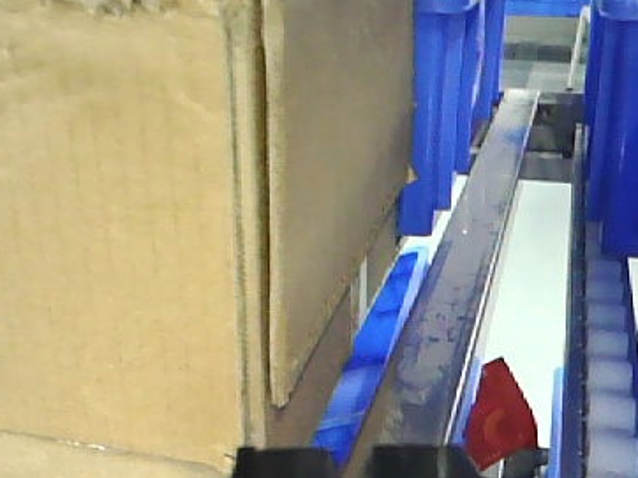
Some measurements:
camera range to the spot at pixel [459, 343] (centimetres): 45
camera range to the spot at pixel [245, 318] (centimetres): 29
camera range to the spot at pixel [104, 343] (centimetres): 29
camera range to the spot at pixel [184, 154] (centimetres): 26
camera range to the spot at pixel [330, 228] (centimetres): 37
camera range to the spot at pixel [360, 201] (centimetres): 43
